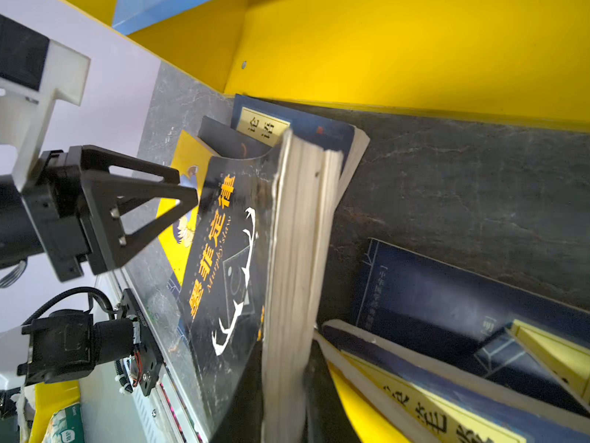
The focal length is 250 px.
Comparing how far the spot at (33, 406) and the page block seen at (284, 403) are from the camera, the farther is the spot at (33, 406).
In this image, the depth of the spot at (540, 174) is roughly 14 centimetres.
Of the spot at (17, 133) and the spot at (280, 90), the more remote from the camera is the spot at (280, 90).
